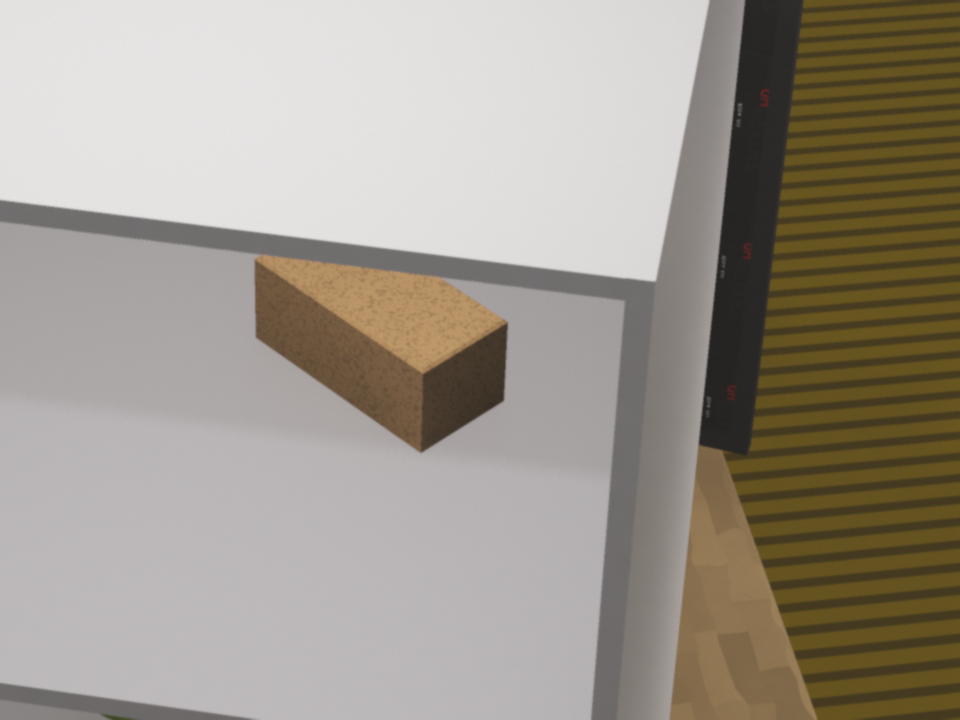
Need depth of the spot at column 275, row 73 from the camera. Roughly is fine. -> about 0.64 meters
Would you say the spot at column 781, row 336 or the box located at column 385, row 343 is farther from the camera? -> the spot at column 781, row 336
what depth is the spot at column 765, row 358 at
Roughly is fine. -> about 3.05 meters
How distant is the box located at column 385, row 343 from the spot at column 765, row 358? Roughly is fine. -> about 2.32 meters
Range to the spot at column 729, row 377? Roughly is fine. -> about 1.41 meters
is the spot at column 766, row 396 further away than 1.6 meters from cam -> yes
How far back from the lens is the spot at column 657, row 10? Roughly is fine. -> about 0.66 meters
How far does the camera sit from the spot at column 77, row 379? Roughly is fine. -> about 0.77 meters
